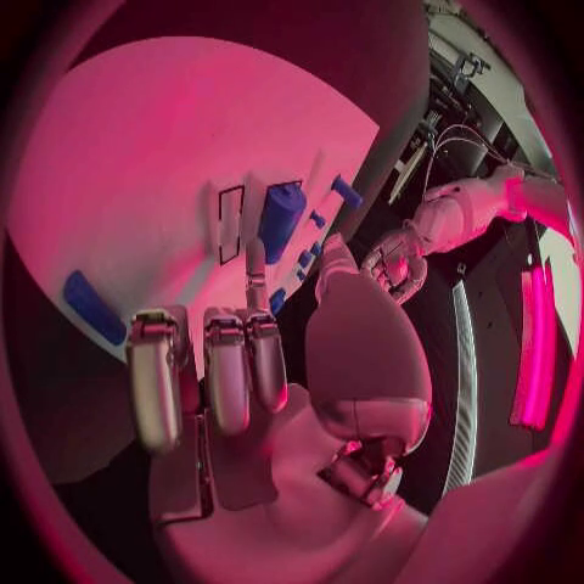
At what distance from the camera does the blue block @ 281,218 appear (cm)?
~11.4 centimetres
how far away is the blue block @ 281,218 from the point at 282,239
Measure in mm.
~18 millimetres
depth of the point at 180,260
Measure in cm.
~10.4 centimetres
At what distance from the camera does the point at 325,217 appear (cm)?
~26.3 centimetres
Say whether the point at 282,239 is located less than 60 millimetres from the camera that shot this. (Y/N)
N
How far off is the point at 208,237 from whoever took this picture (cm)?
~11.4 centimetres
